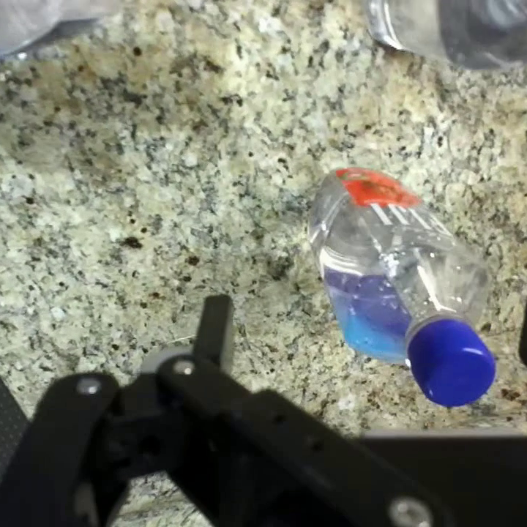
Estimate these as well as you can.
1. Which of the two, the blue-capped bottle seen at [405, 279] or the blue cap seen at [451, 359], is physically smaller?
blue cap
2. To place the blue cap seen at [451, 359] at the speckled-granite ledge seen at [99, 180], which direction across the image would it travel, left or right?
left
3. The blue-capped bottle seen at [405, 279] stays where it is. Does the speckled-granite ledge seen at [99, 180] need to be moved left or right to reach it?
right
